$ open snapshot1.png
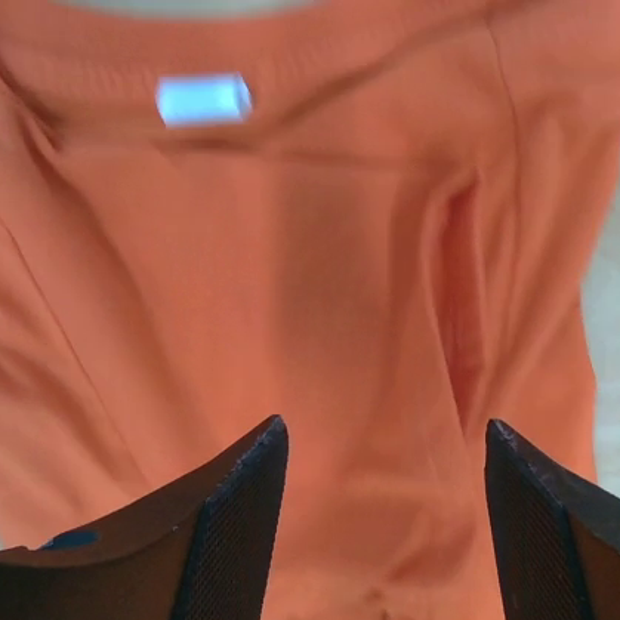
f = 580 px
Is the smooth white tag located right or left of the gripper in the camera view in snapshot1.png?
left
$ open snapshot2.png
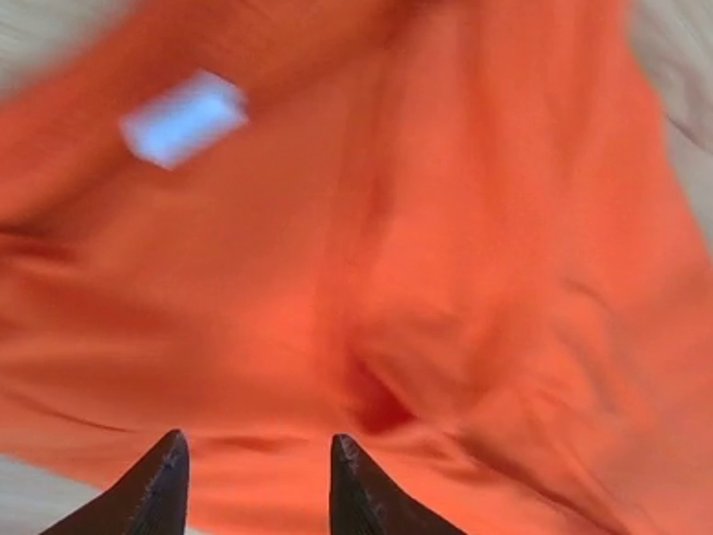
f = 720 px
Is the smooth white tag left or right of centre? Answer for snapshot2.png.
left
